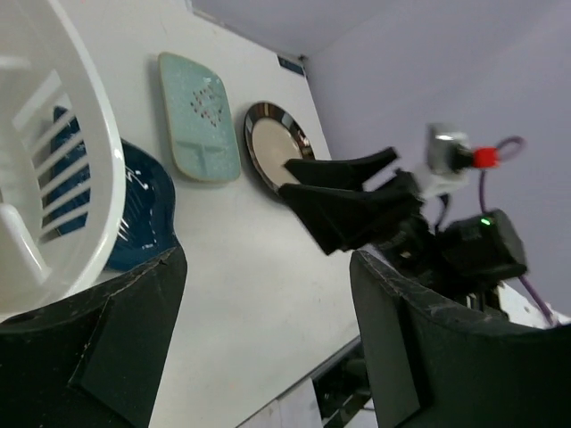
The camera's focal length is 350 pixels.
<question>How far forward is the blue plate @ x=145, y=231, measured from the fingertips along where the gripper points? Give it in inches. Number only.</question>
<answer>7.1</answer>
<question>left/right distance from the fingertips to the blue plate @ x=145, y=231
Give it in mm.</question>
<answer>left: 162</answer>
